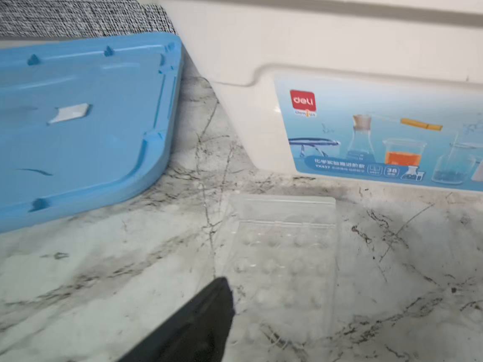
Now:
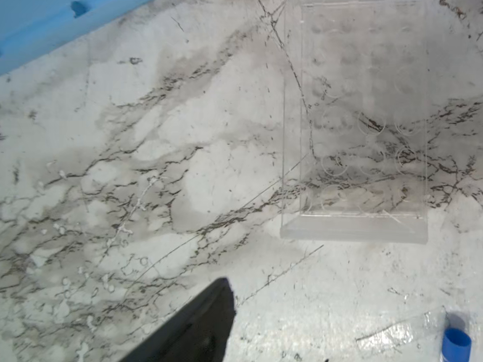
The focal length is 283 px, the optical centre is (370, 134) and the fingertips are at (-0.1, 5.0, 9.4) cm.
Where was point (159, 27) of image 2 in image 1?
[105, 227]
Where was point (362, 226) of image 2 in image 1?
out of view
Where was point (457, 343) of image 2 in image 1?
out of view
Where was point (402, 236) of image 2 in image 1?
out of view
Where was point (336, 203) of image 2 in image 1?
out of view
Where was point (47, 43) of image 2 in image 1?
out of view
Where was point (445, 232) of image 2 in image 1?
out of view
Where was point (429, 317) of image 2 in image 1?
out of view
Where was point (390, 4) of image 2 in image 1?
[307, 226]
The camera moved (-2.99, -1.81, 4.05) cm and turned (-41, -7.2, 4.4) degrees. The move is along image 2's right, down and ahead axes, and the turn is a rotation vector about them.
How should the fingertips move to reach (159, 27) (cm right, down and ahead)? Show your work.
Match in image 1: (105, 227)
Lens distortion: small
With the camera's turn undone = (105, 227) rotated by (41, 7.2, -4.4) degrees = (163, 34)
Disparity in y = 34 - 27 = 7 px, too small to triangulate
Depth by eye ≈ 19.3 cm
Right of the camera ≈ -14.3 cm
Down from the camera ≈ -6.8 cm
Offset = (right, down, depth) - fingertips = (-14.3, -6.8, 19.3) - (-0.1, 5.0, 9.4) = (-14.2, -11.8, 9.9) cm
Between the fingers? no
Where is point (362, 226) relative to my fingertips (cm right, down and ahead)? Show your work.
Match in image 1: out of view, so can't triangulate
Depth by eye ≈ 17.5 cm
Right of the camera ≈ -0.5 cm
Down from the camera ≈ 5.3 cm
Offset = (right, down, depth) - fingertips = (-0.5, 5.3, 17.5) - (-0.1, 5.0, 9.4) = (-0.4, 0.3, 8.1) cm
Between the fingers? no
